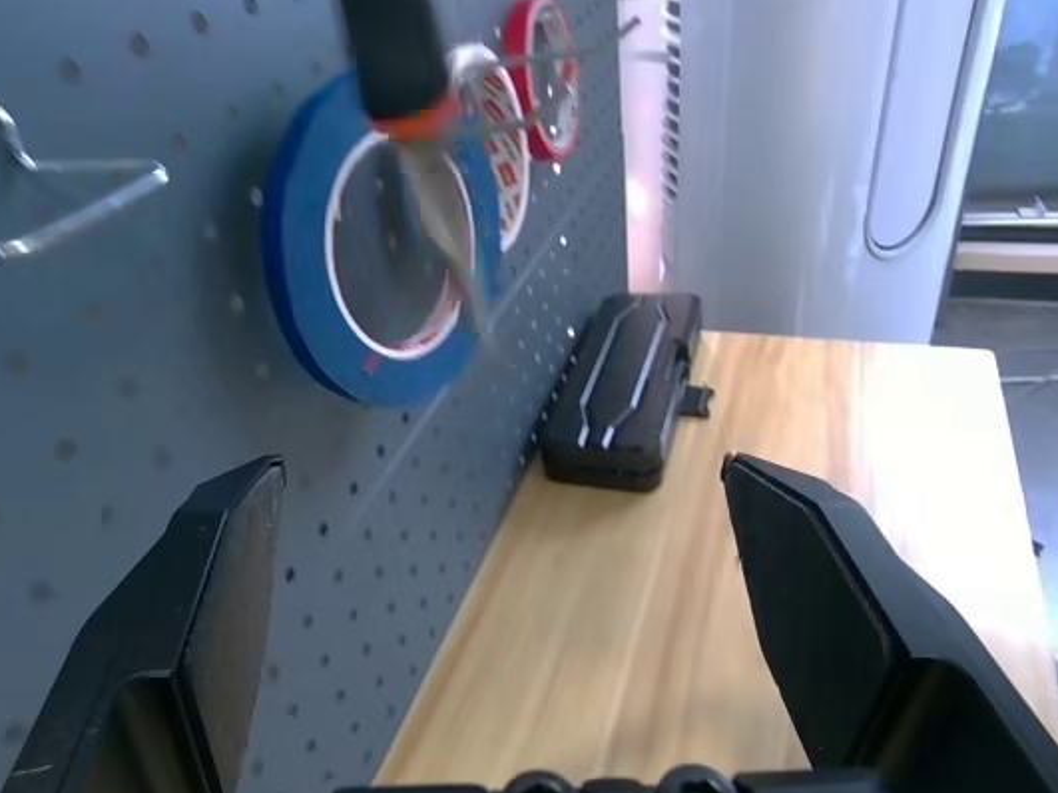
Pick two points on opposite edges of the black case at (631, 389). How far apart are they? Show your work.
Physical span ≈ 9.3 cm
Endpoints: (567, 371), (680, 403)
Span in pixels = sqrt((680 - 567)^2 + (403 - 371)^2) = 117 px
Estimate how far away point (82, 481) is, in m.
0.204
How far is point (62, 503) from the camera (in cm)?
19.9
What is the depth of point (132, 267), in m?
0.214
